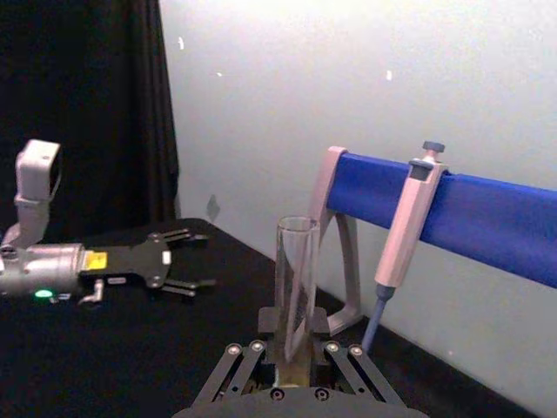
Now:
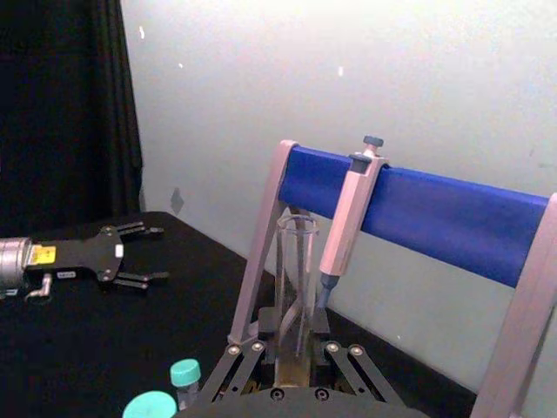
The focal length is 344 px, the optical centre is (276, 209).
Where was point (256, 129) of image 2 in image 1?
[297, 136]
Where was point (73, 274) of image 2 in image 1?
[123, 280]
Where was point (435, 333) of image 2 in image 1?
[493, 350]
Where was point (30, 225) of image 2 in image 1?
[71, 231]
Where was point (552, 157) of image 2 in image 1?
out of view
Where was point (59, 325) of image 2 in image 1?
[106, 329]
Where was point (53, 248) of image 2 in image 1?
[104, 254]
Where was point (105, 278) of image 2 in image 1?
[154, 284]
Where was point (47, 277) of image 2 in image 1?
[99, 282]
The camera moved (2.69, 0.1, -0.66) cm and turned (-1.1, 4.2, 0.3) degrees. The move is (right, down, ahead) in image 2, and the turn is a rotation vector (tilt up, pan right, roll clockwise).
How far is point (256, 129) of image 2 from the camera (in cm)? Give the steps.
Match in image 1: (297, 136)
Lens distortion: small
With the camera's turn undone = (297, 136) rotated by (1.1, -4.2, -0.3) degrees = (271, 129)
Shift in x = 271 - 256 = 15 px
Pixels from centre = 271 - 276 = -5 px
Depth = (focal length × move right - pixels from centre × move ahead) / shift = (344 × 2.69 - (-5) × (-0.66)) / 15 = (925.36 - 3.3) / 15 = 922.06 / 15 = 61.5 cm
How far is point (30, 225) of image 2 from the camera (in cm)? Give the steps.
Match in image 1: (71, 231)
Lens distortion: small
With the camera's turn undone = (71, 231) rotated by (1.1, -4.2, -0.3) degrees = (36, 226)
Shift in x = 36 - 30 = 6 px, too small to triangulate
Estimated depth ≈ 89.4 cm
